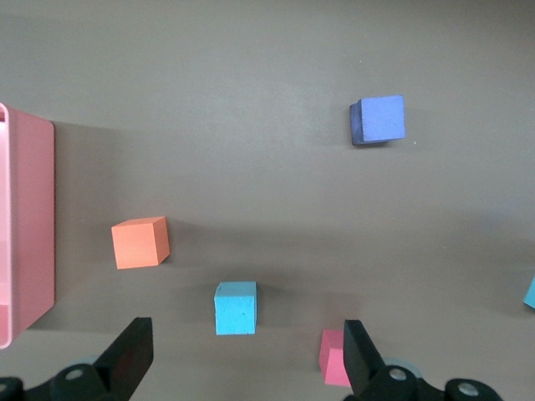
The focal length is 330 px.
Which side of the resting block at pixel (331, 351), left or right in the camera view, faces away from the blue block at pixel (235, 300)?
Right

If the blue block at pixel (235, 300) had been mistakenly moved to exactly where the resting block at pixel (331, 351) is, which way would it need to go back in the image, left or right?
Left

